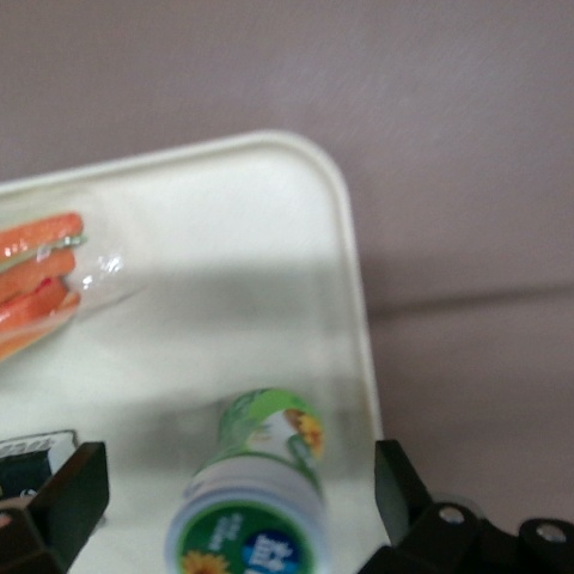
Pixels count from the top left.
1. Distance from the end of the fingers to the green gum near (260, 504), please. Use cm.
2.0
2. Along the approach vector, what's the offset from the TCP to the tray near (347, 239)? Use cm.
5.5
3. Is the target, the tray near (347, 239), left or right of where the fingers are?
right
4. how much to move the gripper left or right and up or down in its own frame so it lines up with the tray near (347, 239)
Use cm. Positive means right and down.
4.1, -6.8
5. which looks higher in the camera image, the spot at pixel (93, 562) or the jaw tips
the jaw tips
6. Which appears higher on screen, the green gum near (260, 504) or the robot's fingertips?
the robot's fingertips
